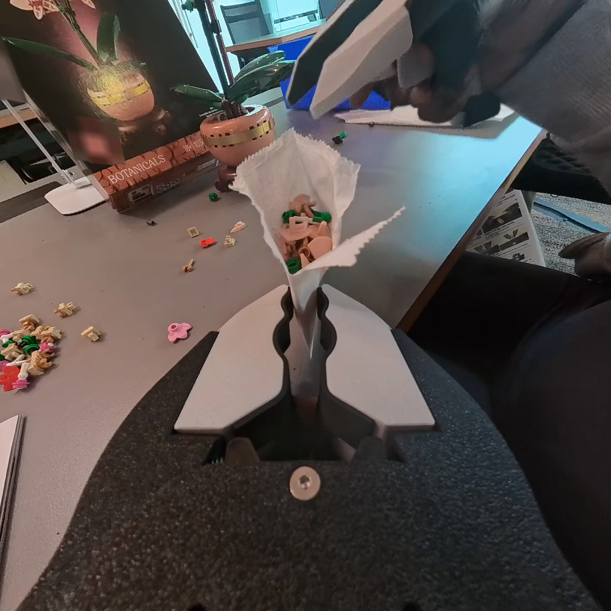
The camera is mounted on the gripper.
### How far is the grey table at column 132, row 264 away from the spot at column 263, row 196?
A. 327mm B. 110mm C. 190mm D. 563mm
C. 190mm

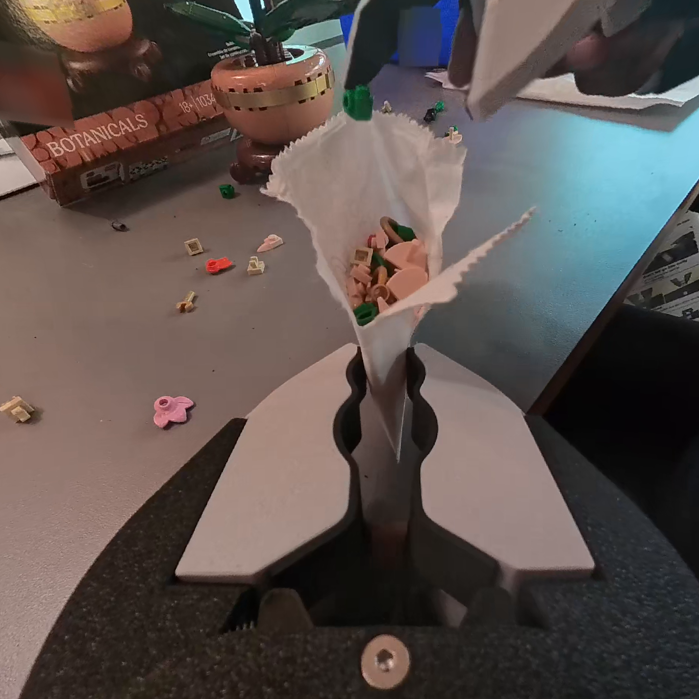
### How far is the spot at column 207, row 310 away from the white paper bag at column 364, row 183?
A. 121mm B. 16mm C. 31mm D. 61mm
A. 121mm

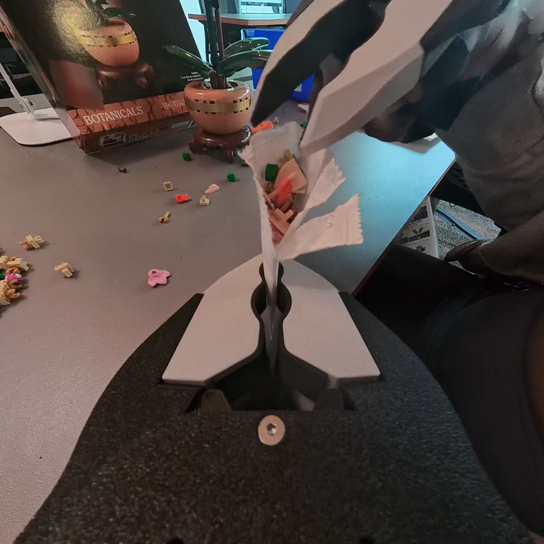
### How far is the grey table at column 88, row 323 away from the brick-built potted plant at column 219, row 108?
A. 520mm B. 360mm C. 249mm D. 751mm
C. 249mm

